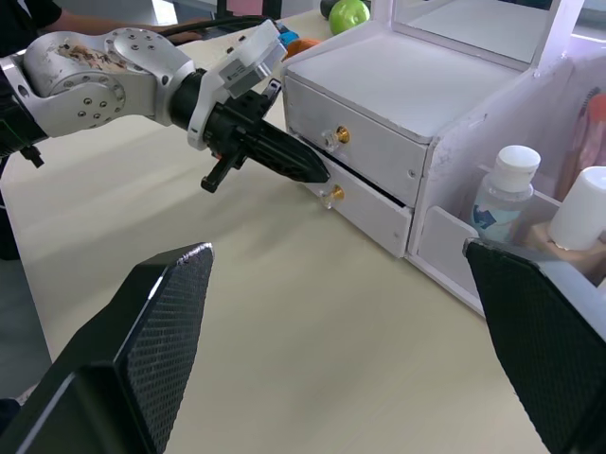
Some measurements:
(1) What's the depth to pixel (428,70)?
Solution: About 29.4 centimeters from the camera.
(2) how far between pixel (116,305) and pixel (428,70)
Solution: Roughly 29.8 centimeters in a straight line.
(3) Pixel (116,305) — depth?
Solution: It's about 6.4 centimeters away.
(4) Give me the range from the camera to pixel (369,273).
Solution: Somewhere near 29.9 centimeters.
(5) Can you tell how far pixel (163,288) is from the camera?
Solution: 6.7 centimeters.
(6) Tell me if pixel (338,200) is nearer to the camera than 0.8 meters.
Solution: yes
